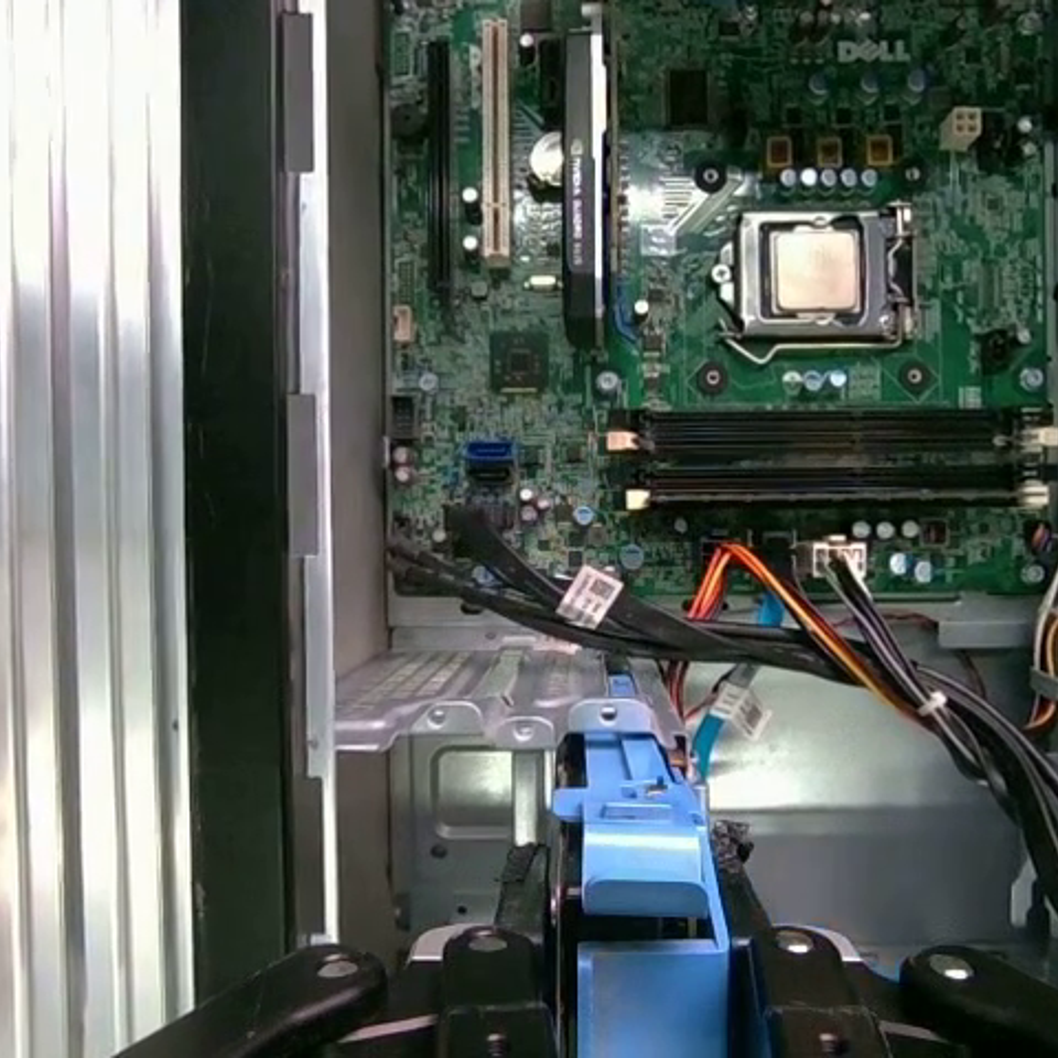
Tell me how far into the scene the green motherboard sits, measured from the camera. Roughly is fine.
32 cm
